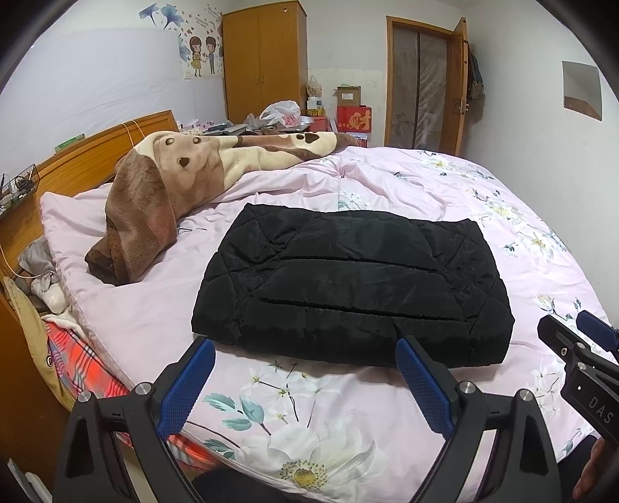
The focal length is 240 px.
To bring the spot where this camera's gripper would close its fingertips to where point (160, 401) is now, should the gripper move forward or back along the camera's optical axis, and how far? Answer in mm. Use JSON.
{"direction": "back", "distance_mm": 71}

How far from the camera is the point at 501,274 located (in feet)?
1.440

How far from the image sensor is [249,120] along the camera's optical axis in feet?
6.132

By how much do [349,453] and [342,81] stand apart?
10.067ft

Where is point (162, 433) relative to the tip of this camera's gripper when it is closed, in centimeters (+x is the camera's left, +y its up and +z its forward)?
(4.7, -1.8, -7.7)

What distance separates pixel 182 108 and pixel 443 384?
217.2cm

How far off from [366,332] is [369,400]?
94 mm

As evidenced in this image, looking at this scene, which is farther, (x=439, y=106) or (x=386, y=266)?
(x=439, y=106)

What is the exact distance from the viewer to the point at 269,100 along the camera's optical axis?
193.6cm

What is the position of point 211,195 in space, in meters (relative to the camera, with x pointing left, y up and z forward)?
(0.319, 0.248, 0.717)

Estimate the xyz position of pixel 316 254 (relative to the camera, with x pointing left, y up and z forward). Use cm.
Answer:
(-1.3, 2.3, 34.9)

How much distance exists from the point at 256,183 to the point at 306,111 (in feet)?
6.835

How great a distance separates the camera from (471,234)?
34.9 cm

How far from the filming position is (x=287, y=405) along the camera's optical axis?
261mm

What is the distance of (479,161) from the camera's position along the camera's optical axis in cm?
186.2

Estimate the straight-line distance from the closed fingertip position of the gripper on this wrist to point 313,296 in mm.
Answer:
177

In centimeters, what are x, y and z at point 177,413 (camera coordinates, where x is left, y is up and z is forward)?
(4.8, -5.3, 6.6)

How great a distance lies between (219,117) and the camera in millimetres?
1956

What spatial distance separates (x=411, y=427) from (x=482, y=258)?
0.936ft

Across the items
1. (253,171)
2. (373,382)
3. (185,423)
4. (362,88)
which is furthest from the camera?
(362,88)

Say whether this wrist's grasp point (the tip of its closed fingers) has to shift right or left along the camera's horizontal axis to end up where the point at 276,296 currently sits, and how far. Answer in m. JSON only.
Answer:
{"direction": "left", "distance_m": 0.041}

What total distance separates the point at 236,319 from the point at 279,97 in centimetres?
241.8

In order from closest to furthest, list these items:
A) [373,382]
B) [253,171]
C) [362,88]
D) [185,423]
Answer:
1. [185,423]
2. [373,382]
3. [253,171]
4. [362,88]

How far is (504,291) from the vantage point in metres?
0.291

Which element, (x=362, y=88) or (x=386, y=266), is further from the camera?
(x=362, y=88)

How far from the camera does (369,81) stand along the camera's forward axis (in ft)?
6.724

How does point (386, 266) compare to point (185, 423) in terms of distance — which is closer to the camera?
point (185, 423)
